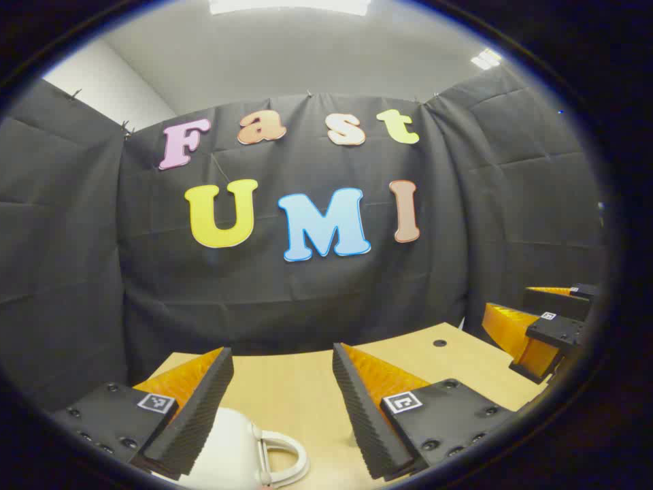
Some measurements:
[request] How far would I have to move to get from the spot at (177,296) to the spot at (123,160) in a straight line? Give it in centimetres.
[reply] Estimated: 104.1 centimetres.
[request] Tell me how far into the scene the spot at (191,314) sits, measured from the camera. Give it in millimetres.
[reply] It's about 855 millimetres away.
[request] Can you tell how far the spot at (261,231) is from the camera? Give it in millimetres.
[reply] Around 934 millimetres.
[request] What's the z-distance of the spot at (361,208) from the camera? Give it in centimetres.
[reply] It's 100.8 centimetres away.
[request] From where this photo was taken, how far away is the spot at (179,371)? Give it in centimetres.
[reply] It's 8.7 centimetres away.
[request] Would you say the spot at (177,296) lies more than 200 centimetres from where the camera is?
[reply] no
